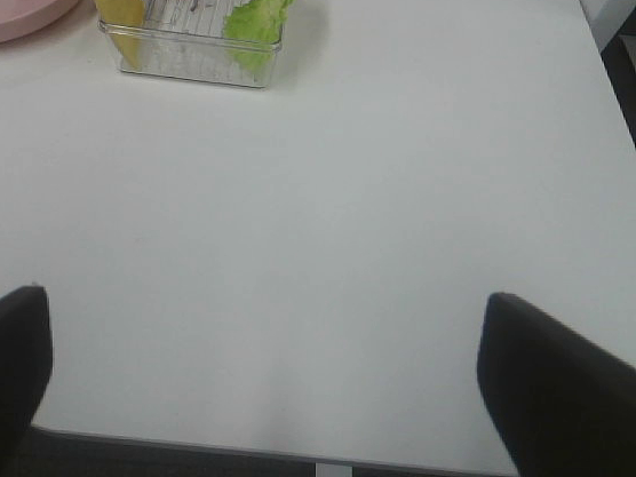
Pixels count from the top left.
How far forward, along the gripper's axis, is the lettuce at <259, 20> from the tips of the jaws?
34.2 cm

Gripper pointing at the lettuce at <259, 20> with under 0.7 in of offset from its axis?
no

